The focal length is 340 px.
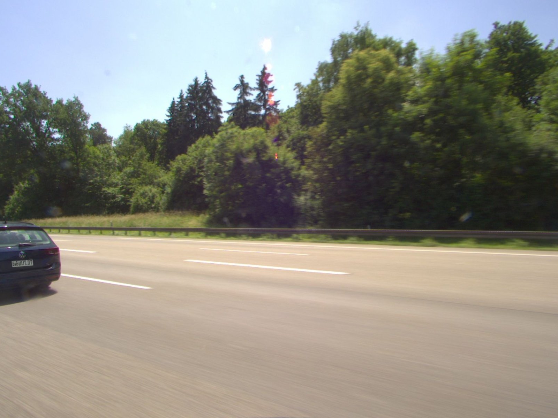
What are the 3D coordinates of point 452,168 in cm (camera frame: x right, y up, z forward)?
(1228, 274, 2434)

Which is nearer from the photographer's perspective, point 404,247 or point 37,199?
point 404,247

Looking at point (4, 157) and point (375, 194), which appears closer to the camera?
point (375, 194)

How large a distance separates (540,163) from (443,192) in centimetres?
517

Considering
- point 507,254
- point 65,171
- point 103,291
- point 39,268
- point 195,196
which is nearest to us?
point 39,268

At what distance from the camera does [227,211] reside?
31.1 meters

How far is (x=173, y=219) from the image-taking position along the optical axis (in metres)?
35.7

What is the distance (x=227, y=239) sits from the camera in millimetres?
23511

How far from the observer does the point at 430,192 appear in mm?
22293

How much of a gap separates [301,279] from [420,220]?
52.3 feet

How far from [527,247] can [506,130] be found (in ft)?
24.3

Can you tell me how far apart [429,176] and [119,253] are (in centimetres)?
1884

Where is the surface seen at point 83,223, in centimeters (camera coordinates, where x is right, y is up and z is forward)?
(-2379, -169, 4161)

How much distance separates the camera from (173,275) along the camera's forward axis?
9.05 meters

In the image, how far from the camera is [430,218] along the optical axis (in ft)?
71.9

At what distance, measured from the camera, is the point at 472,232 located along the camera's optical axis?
66.3 ft

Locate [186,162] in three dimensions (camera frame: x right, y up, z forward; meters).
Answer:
(-12.06, 5.75, 44.63)

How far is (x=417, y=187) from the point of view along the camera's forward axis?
22.6 meters

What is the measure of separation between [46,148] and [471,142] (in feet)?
203

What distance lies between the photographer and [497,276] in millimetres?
8740

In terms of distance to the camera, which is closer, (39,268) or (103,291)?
(39,268)

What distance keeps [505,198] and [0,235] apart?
25008mm

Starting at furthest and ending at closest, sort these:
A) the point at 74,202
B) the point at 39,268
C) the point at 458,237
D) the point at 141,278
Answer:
the point at 74,202 > the point at 458,237 > the point at 141,278 > the point at 39,268
